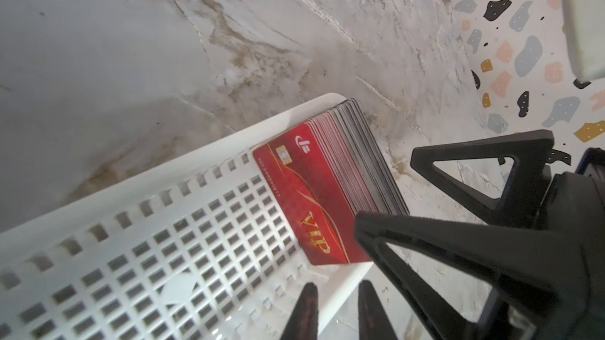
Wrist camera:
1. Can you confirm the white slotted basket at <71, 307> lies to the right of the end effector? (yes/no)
no
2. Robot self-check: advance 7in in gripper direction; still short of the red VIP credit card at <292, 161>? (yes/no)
no
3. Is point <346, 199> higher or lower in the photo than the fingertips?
Higher.
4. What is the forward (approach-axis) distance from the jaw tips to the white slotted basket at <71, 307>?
Approximately 7mm.
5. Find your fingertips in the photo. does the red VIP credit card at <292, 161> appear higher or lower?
Higher.
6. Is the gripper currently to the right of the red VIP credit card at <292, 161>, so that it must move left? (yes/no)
yes
